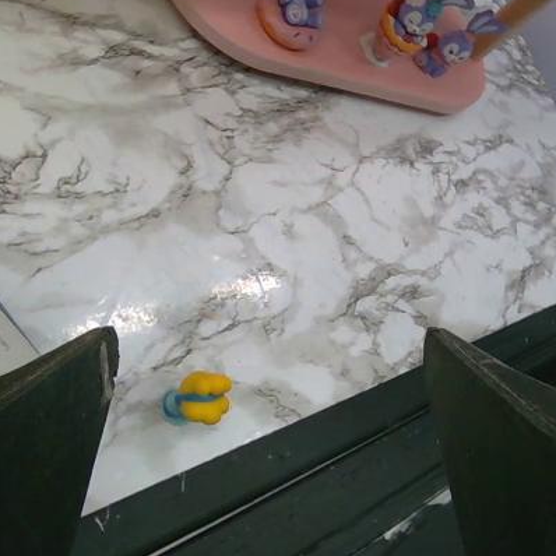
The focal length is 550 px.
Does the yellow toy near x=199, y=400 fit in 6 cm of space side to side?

yep

